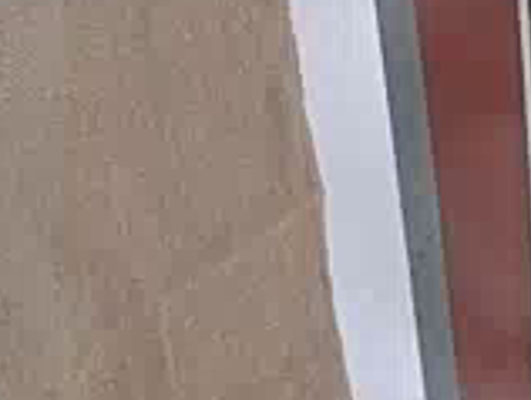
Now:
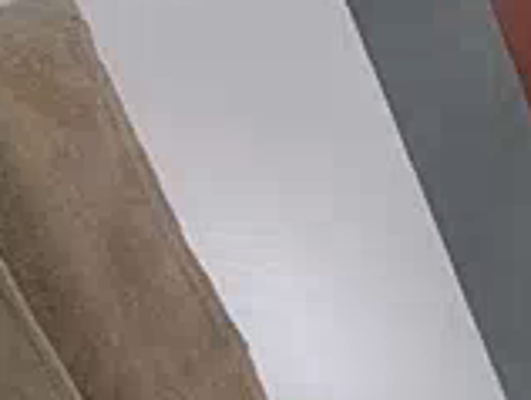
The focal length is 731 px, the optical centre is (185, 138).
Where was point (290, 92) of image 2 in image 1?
[324, 74]
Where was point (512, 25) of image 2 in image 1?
[425, 10]
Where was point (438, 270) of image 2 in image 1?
[392, 230]
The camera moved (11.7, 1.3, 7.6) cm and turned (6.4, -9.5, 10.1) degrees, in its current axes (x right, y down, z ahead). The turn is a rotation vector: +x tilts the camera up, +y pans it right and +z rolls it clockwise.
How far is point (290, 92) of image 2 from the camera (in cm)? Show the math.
In image 1: (324, 74)
Lens distortion: small
Without the rotation = (324, 74) rotated by (-6.4, 9.5, -10.1) degrees = (446, 119)
Parallax in x = 446 - 290 = 156 px
Pixels from centre = 446 - 185 = 261 px
Depth = (focal length * move right - pixels from centre * move ahead) / parallax = (731 * 11.7 - 261 * 7.6) / 156 = (8552.7 - 1983.6) / 156 = 6569.1 / 156 = 42.1 cm
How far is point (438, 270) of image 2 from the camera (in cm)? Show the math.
In image 1: (392, 230)
Lens distortion: small
Without the rotation = (392, 230) rotated by (-6.4, 9.5, -10.1) degrees = (558, 271)
Parallax in x = 558 - 438 = 120 px
Pixels from centre = 558 - 185 = 373 px
Depth = (focal length * move right - pixels from centre * move ahead) / parallax = (731 * 11.7 - 373 * 7.6) / 120 = (8552.7 - 2834.8) / 120 = 5717.9 / 120 = 47.6 cm
